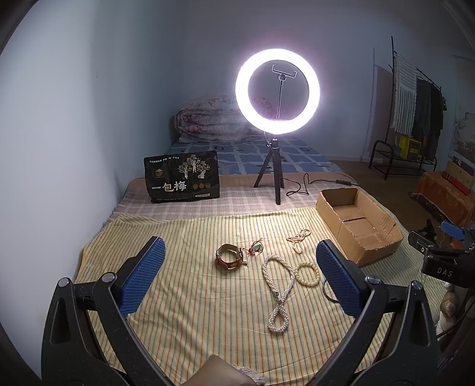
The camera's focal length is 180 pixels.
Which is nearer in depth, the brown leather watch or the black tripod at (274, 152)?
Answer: the brown leather watch
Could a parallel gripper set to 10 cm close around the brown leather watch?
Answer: yes
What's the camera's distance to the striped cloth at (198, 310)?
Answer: ~26.2 cm
